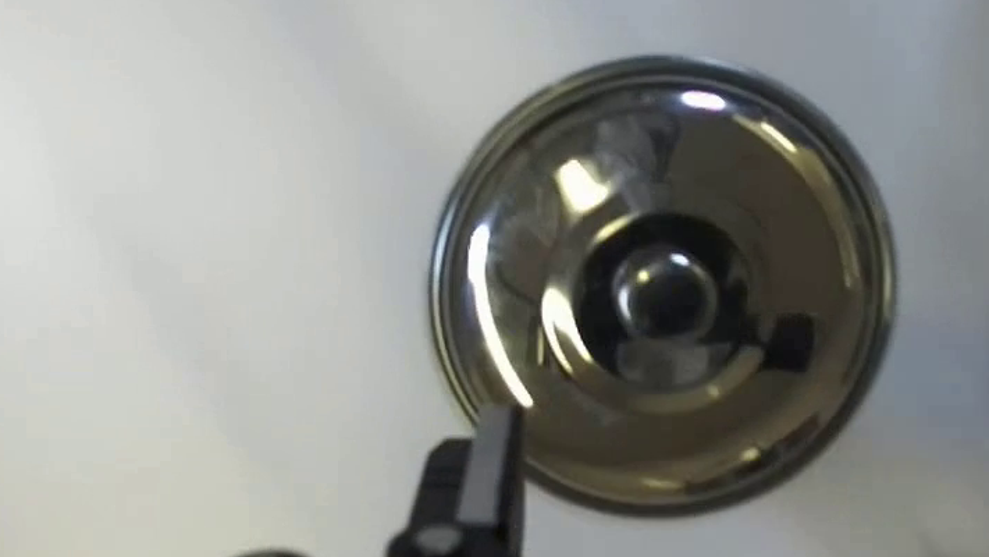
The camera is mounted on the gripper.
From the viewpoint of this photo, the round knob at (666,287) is 7.9 inches away.
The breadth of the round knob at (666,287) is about 0.8 inches.
